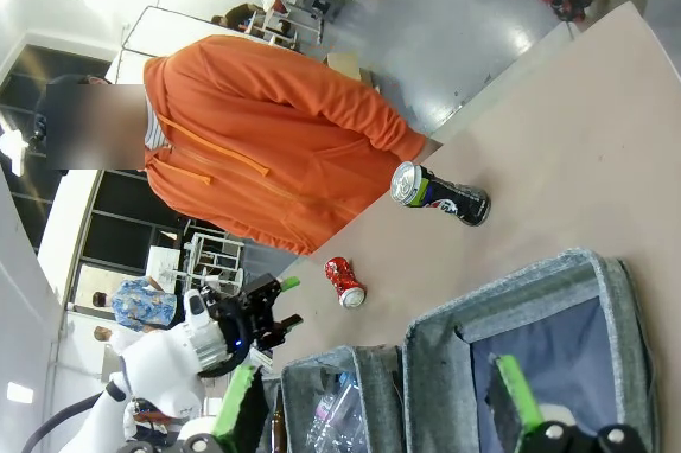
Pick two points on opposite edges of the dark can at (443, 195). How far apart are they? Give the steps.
Physical size ≈ 13.8 cm
Endpoints: (393, 179), (488, 210)
Apparent size = √((488 - 393)² + (210 - 179)²) = 100 px
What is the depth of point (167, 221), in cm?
602.5
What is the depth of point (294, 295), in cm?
116.2
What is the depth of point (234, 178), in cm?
92.0
